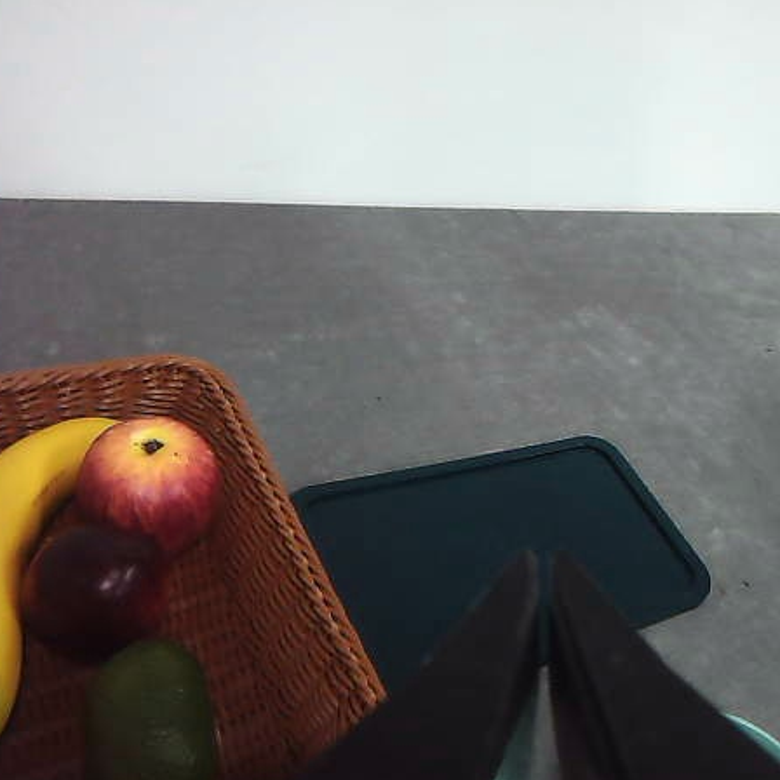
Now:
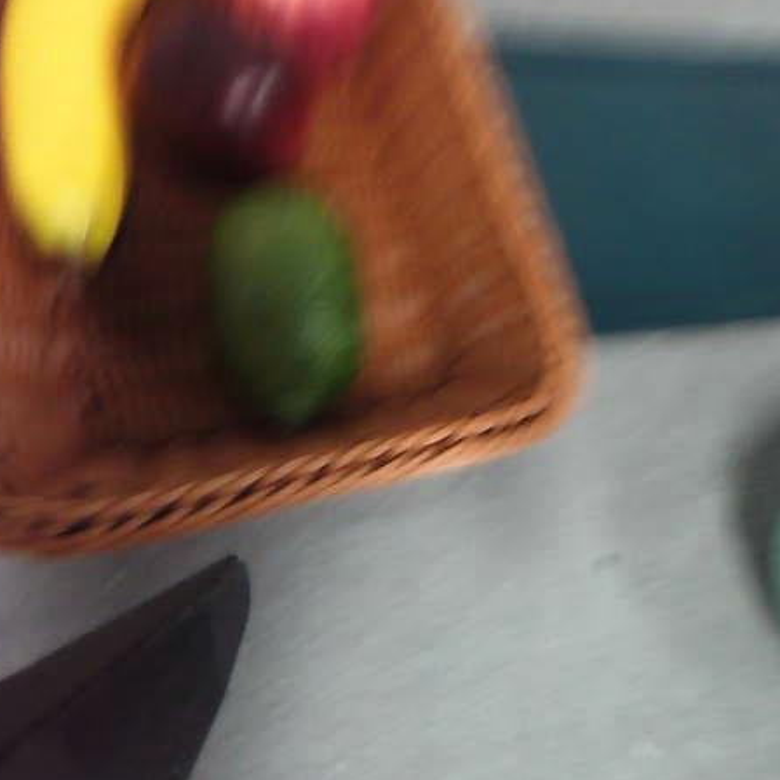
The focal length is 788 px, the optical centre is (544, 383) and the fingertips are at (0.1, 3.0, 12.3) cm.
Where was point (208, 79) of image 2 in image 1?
[79, 587]
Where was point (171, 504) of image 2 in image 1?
out of view
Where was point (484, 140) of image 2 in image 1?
[301, 572]
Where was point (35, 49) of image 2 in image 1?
out of view
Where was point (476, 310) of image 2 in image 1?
[307, 708]
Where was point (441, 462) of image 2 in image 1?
out of view
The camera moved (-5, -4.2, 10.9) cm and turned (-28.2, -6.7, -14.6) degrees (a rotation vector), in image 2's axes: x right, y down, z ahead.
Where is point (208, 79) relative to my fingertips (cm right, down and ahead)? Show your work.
Match in image 1: (79, 587)
Lens distortion: small
With the camera's turn undone = (79, 587) rotated by (28.2, 6.7, 14.6) degrees = (199, 84)
Parallax in x = 199 - 208 = -9 px, too small to triangulate
Depth ≈ 26.5 cm
Right of the camera = (x - centre x) * depth / focal length = (208 - 544) * 26.5 / 788 = -11.3 cm
Down from the camera = (y - centre y) * depth / focal length = (79 - 383) * 26.5 / 788 = -10.2 cm
Offset = (right, down, depth) - fingertips = (-11.3, -10.2, 26.5) - (0.1, 3.0, 12.3) = (-11.4, -13.2, 14.2) cm
Between the fingers? no
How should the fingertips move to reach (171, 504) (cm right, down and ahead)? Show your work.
Match in image 1: out of view, so can't triangulate
Depth ≈ 22.5 cm
Right of the camera ≈ -10.5 cm
Down from the camera ≈ 3.4 cm
Offset = (right, down, depth) - fingertips = (-10.5, 3.4, 22.5) - (0.1, 3.0, 12.3) = (-10.6, 0.4, 10.2) cm
Between the fingers? no
